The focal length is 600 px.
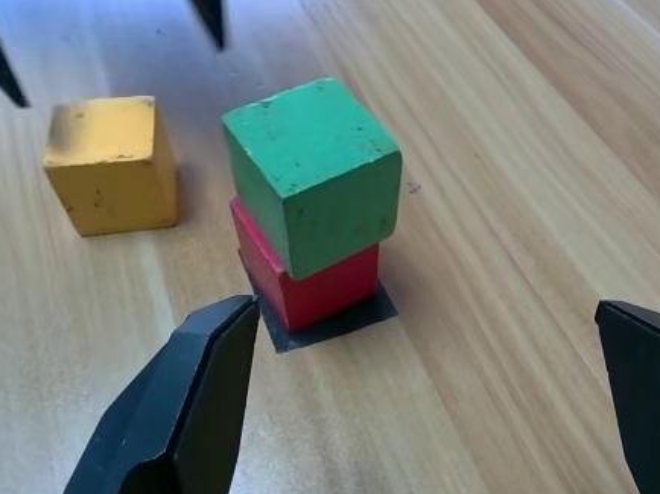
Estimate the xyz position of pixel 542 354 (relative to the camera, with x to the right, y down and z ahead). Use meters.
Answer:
(0.080, 0.041, 0.220)

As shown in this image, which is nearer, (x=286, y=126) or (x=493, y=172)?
(x=286, y=126)

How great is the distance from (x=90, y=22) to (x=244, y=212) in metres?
0.213

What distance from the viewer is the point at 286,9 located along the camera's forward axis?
0.376 meters

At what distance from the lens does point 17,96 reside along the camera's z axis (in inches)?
8.92

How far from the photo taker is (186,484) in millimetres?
83

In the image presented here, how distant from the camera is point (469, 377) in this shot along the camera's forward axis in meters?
0.216

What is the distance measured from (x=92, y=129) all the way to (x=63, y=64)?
11.4cm

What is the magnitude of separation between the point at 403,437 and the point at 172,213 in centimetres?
13.7

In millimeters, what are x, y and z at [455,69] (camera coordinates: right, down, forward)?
(70, -99, 338)

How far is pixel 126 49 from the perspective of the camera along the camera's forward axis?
1.150 ft

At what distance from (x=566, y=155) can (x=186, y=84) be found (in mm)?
199

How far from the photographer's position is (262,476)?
199 millimetres

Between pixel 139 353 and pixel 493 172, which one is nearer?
pixel 139 353

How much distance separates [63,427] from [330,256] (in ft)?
0.359

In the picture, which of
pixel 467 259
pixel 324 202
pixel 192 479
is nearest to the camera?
pixel 192 479

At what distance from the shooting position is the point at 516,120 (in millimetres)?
308

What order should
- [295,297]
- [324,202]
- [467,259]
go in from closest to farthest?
[324,202] → [295,297] → [467,259]

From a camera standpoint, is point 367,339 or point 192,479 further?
point 367,339

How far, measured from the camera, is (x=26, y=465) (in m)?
0.203

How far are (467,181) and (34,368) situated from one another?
7.71 inches

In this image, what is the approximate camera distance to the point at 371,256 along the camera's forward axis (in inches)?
8.83

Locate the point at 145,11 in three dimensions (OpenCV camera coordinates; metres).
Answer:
(-0.108, -0.138, 0.373)
